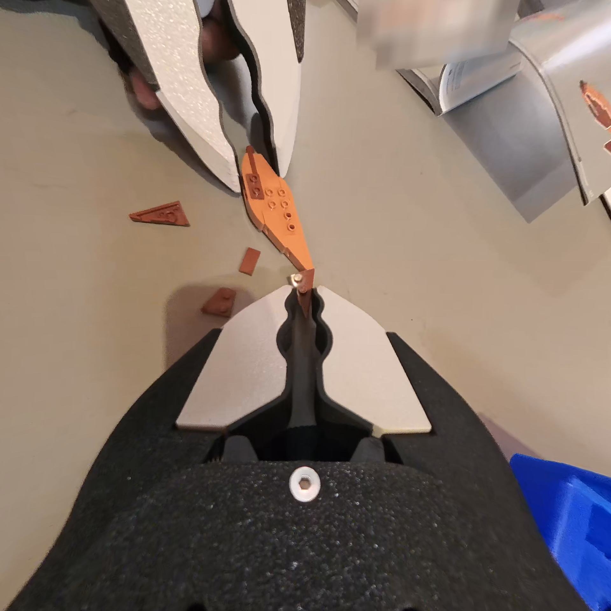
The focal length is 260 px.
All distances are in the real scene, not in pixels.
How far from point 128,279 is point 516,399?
24.8 centimetres

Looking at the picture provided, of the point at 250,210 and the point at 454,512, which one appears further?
the point at 250,210

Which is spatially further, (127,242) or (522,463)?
(127,242)

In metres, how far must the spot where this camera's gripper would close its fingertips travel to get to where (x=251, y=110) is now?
0.141

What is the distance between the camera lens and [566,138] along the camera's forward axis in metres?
0.163

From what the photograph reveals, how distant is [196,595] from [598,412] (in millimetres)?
261

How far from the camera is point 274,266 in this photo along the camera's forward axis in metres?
0.158

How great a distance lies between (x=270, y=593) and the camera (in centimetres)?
3.8

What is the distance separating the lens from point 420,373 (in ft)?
0.261

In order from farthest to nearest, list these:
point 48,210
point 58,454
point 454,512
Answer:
point 48,210 > point 58,454 > point 454,512

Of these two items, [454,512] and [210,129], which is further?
[210,129]

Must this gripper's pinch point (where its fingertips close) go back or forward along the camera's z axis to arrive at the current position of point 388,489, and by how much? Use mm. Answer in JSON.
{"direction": "back", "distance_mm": 95}

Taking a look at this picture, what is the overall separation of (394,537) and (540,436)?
186mm

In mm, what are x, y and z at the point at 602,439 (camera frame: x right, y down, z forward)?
(199, 90, 172)

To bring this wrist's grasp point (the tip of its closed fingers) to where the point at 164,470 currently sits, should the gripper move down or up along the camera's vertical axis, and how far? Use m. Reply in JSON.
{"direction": "down", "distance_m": 0.044}

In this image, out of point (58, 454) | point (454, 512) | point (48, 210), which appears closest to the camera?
point (454, 512)

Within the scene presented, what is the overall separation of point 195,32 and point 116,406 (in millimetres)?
176

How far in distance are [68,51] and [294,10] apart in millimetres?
155

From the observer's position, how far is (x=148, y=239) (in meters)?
0.147

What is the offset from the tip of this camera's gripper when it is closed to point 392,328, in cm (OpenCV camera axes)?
(5.6, 2.3, 1.9)

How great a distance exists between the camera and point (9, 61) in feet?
0.511

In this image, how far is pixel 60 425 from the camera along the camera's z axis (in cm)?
11.8

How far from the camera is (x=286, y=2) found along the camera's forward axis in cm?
12.1

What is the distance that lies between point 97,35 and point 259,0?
138mm

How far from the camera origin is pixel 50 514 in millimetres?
110

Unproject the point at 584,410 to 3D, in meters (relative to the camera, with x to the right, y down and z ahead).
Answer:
(0.190, 0.072, 0.175)

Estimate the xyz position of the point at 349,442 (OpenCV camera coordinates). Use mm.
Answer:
(12, 38, 71)
